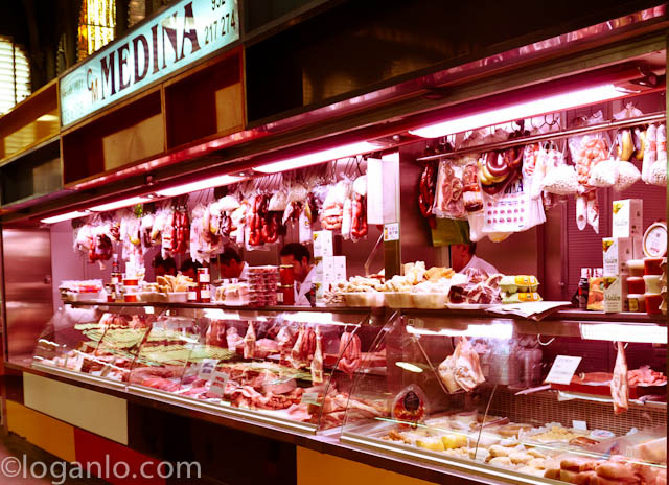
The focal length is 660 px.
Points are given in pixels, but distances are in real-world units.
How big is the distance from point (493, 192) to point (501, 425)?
1287 mm

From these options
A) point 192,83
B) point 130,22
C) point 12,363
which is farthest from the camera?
point 12,363

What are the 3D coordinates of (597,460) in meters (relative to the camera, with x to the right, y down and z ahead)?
(0.99, 0.82, 2.51)

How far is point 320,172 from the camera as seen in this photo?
15.4ft

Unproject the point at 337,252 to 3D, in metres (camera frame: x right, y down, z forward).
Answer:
(0.03, 0.10, 6.78)

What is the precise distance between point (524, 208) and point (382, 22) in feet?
4.11

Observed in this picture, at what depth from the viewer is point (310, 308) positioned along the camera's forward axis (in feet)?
12.8

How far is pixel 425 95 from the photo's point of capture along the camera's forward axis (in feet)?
9.55

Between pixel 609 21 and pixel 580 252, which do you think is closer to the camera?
pixel 609 21

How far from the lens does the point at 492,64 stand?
2.52 metres

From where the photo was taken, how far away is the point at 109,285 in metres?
6.21

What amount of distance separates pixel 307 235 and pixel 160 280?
156 cm

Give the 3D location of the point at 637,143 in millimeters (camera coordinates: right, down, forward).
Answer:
(1403, -458, 3072)

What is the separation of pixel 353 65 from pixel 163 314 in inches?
103

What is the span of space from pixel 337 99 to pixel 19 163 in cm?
583

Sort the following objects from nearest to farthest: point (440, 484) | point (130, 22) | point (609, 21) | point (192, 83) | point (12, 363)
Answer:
point (609, 21) < point (440, 484) < point (192, 83) < point (130, 22) < point (12, 363)

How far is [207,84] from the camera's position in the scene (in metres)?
4.52

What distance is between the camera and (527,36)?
2293 millimetres

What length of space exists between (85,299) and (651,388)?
5487 millimetres

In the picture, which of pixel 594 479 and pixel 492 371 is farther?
pixel 492 371

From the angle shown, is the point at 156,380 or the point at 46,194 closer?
the point at 156,380

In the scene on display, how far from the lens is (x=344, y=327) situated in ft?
13.0

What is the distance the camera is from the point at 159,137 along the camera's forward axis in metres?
5.02
